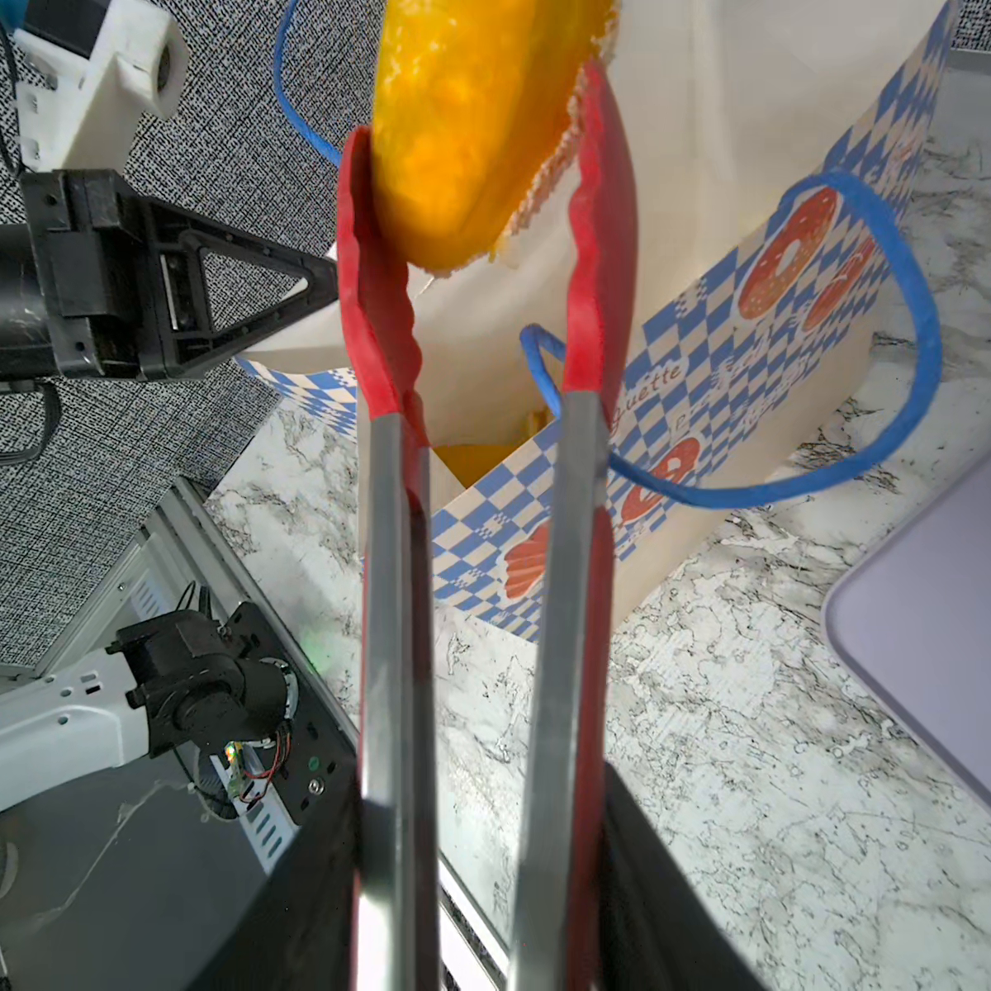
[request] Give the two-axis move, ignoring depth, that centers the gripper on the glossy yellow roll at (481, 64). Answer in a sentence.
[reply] In the plane perpendicular to the gripper's axis, the tool must move to align with the glossy yellow roll at (481, 64) by 1 millimetre to the left and 105 millimetres up.
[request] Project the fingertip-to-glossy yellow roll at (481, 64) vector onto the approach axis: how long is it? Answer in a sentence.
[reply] The forward distance from the fingertips along the approach axis to the glossy yellow roll at (481, 64) is 55 millimetres.
